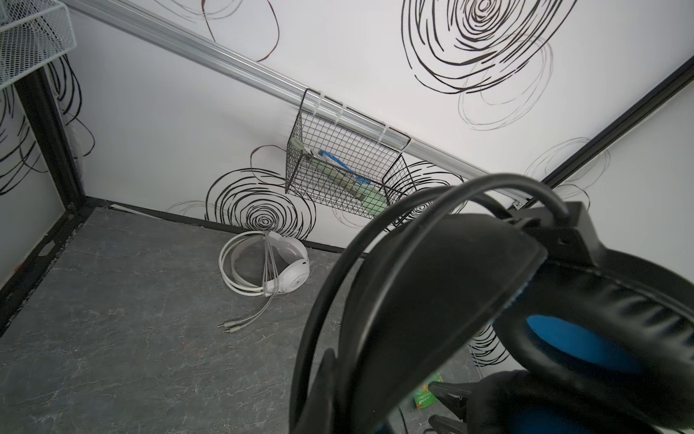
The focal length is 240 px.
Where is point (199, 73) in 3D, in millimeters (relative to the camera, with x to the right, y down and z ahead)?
(-278, -263, 463)

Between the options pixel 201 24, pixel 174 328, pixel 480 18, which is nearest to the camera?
pixel 201 24

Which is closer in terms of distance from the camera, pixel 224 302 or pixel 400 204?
pixel 400 204

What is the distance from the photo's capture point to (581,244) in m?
0.11

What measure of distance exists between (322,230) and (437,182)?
15.43 inches

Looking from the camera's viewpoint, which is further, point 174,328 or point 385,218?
point 174,328

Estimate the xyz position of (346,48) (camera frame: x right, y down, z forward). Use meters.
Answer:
(0.003, -0.303, 0.456)

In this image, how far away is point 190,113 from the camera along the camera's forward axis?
51.3 cm

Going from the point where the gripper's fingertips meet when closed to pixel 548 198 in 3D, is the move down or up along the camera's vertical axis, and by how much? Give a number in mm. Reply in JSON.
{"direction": "up", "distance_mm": 60}

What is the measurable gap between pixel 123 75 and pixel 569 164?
1.12m

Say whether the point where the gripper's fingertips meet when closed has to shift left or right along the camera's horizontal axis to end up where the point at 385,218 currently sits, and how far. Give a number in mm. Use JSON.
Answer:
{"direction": "right", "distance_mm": 19}

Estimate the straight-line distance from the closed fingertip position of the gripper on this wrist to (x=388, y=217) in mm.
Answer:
58

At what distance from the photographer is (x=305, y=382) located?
0.10 meters

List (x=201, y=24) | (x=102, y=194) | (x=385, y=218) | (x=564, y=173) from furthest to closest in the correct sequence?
(x=564, y=173) → (x=102, y=194) → (x=201, y=24) → (x=385, y=218)

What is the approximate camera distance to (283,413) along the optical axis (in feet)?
1.61

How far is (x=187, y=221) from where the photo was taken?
2.203 ft

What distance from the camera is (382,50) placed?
46.5 cm

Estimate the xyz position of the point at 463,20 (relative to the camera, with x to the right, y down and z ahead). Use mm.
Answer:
(220, -345, 445)

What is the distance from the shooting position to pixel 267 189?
0.68m

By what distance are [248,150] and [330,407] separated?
609 mm

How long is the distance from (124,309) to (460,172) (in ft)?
2.75

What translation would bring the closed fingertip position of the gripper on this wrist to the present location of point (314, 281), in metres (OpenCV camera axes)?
(-0.088, 0.119, 0.626)

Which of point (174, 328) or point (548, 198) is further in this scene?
point (174, 328)

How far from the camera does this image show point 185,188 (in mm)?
635

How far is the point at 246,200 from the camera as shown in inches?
27.31

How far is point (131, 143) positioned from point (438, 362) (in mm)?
721

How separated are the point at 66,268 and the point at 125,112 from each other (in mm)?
313
